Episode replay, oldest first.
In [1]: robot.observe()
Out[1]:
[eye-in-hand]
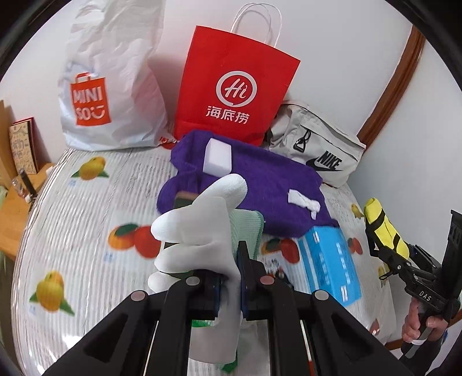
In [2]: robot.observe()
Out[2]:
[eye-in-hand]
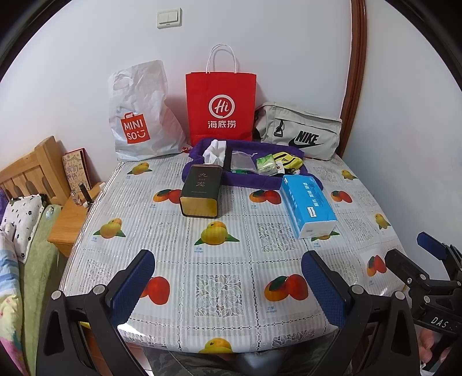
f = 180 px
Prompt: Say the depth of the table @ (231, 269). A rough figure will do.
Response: About 30 centimeters from the camera.

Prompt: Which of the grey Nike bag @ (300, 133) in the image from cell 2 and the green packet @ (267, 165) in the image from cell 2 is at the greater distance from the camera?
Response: The grey Nike bag sits farther back.

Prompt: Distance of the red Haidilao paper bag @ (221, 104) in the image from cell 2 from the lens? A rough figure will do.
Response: About 52 centimeters.

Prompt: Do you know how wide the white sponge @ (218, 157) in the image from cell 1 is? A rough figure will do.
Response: Best guess: 5 centimeters.

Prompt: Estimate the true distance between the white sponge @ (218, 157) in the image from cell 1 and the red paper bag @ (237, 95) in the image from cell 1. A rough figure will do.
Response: Somewhere around 14 centimeters.

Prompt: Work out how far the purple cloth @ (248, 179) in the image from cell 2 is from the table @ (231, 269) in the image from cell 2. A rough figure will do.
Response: It's about 24 centimeters.

